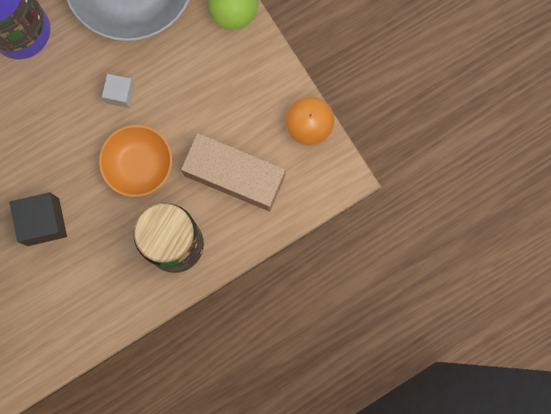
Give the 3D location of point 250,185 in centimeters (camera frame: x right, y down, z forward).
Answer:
(-3.4, -2.8, 132.0)

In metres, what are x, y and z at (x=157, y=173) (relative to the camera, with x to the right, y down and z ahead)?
(-0.164, -0.046, 1.368)

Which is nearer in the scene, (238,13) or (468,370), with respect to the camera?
(238,13)

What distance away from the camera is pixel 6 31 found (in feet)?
4.212

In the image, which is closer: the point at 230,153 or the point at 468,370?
the point at 230,153

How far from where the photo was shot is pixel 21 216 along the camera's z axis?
1311mm

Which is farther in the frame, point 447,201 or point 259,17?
point 447,201

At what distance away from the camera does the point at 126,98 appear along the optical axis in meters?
1.357

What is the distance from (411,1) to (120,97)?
35.38 inches

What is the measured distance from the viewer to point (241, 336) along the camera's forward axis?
1.952m

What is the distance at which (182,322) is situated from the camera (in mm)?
1956

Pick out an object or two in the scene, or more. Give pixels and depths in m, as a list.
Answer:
- box (233,172): 1.323 m
- bowl (135,160): 1.374 m

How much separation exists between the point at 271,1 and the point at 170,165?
2.644ft

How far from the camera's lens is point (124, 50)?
55.16 inches

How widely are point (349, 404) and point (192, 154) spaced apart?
0.803 m

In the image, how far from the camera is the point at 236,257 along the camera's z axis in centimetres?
135.8

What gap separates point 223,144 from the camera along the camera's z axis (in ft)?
4.357

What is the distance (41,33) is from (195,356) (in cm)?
80.8
